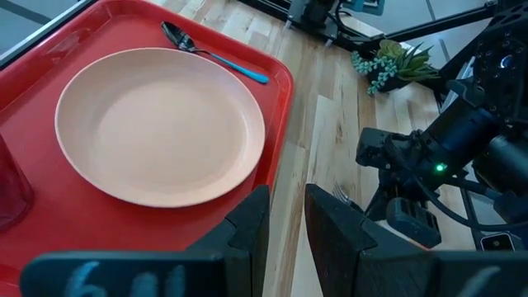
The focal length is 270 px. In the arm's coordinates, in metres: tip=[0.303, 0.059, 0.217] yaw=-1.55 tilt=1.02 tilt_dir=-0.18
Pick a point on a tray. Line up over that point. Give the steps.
Tray: at (77, 219)
Where the gripper would land: (212, 290)
Error right in the image ≈ -0.152 m
Error up in the image ≈ 0.060 m
Image right, in the arm's axes = (cos(yaw), sin(yaw)) = (cos(-1.55), sin(-1.55)) = (0.021, -1.000)
Image up, in the arm's axes = (-sin(yaw), cos(yaw)) = (1.000, 0.021)
Move = error right · image right + error up · image up = -0.152 · (0.021, -1.000) + 0.060 · (1.000, 0.021) = (0.057, 0.153) m
New position = tip + move = (0.303, 0.059) + (0.057, 0.153) = (0.360, 0.212) m
Distance to move = √(0.057² + 0.153²) = 0.163 m
Already lined up (within 0.02 m)? 0.163 ≥ 0.02, so no
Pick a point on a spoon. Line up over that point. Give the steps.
Spoon: at (178, 37)
Where the gripper would land: (212, 290)
Error right in the image ≈ -0.108 m
Error up in the image ≈ 0.378 m
Image right, in the arm's axes = (cos(yaw), sin(yaw)) = (cos(-1.55), sin(-1.55)) = (0.021, -1.000)
Image up, in the arm's axes = (-sin(yaw), cos(yaw)) = (1.000, 0.021)
Move = error right · image right + error up · image up = -0.108 · (0.021, -1.000) + 0.378 · (1.000, 0.021) = (0.376, 0.116) m
New position = tip + move = (0.303, 0.059) + (0.376, 0.116) = (0.679, 0.175) m
Distance to move = √(0.376² + 0.116²) = 0.393 m
Already lined up (within 0.02 m)? 0.393 ≥ 0.02, so no
